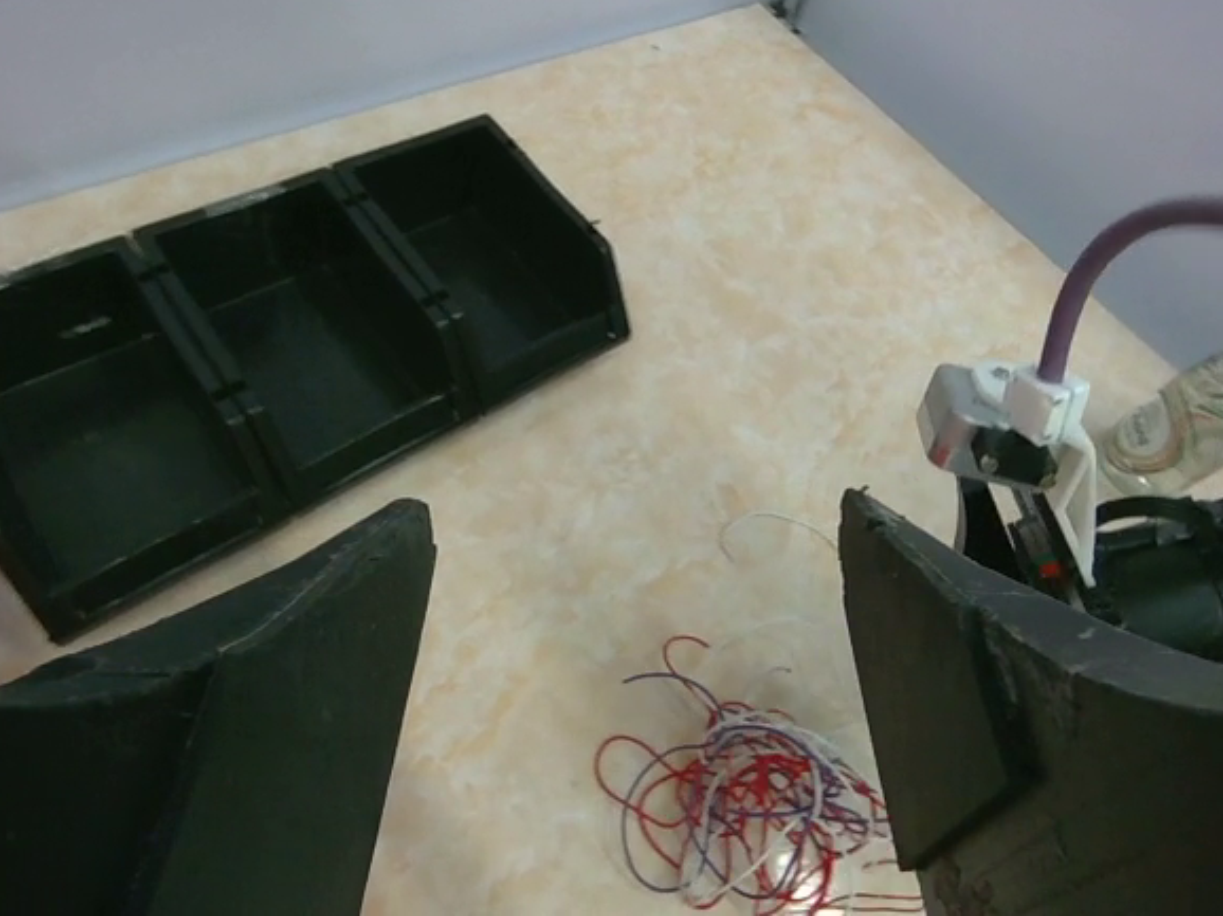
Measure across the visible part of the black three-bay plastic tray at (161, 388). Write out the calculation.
Physical span ≈ 17.8 cm
Opposite edges: (196, 212), (342, 482)
Apparent span = √((342 − 196)² + (482 − 212)²) = 307 px
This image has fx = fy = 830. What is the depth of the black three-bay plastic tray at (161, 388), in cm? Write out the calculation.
Distance = focal length × physical span / apparent span = 830 × 17.8 / 307 = 48.1 cm
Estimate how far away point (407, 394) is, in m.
0.524
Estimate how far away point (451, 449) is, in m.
0.515
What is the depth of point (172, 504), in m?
0.456
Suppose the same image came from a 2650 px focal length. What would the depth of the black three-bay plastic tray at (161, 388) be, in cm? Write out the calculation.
Distance = focal length × physical span / apparent span = 2650 × 17.8 / 307 = 153.6 cm
